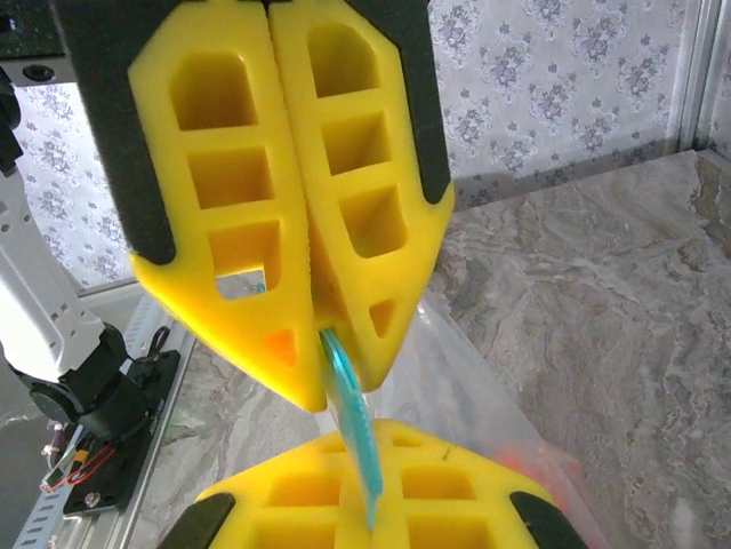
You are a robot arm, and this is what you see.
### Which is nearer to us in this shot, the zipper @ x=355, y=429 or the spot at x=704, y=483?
The zipper @ x=355, y=429 is closer to the camera.

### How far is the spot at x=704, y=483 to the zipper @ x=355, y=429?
Straight line: 36.4cm.

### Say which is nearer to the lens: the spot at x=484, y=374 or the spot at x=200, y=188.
Closer: the spot at x=200, y=188

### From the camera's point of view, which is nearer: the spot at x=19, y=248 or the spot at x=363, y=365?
Closer: the spot at x=363, y=365

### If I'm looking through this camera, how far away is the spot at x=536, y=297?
I'd say 48.1cm.

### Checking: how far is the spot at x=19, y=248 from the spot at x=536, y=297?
It comes to 46.6cm.

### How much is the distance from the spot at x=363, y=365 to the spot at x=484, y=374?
~38.0cm

